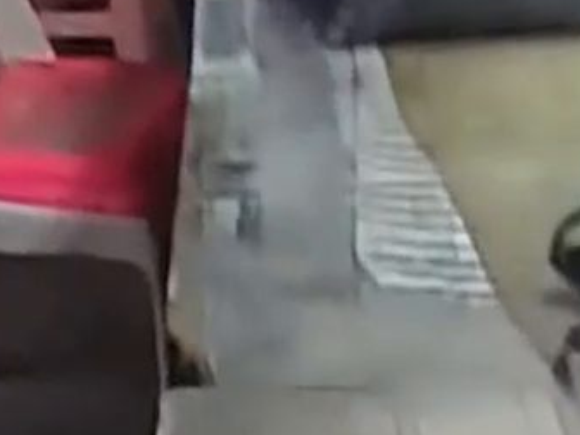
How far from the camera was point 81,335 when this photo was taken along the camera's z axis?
2.007m

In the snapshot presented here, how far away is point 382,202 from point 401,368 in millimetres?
187

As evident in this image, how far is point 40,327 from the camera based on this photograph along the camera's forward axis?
6.607 feet

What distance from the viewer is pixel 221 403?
0.625m

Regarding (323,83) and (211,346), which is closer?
(211,346)

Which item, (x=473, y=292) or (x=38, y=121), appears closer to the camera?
(x=473, y=292)

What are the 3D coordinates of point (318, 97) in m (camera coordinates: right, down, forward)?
(0.021, -0.088, 0.999)

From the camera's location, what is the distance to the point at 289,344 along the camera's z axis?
0.679 meters

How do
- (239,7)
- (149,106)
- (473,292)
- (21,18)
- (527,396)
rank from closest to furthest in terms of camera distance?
1. (527,396)
2. (473,292)
3. (239,7)
4. (149,106)
5. (21,18)

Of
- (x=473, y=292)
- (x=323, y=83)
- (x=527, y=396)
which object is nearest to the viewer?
(x=527, y=396)

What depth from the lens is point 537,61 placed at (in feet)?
3.555

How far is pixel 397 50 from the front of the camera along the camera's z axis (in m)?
1.103

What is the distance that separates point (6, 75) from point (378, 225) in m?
1.100

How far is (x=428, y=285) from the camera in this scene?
739 mm

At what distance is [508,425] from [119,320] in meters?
1.440

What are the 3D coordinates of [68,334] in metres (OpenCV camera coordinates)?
(-0.326, 0.171, 2.007)

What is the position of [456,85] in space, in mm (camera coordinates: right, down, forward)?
(129, -102, 1059)

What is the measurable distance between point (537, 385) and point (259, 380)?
130 mm

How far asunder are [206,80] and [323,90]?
9.0cm

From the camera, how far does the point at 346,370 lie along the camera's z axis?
0.656 metres

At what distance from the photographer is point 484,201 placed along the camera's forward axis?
828 millimetres

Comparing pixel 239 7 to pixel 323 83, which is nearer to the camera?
pixel 323 83

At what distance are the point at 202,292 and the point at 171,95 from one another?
954mm
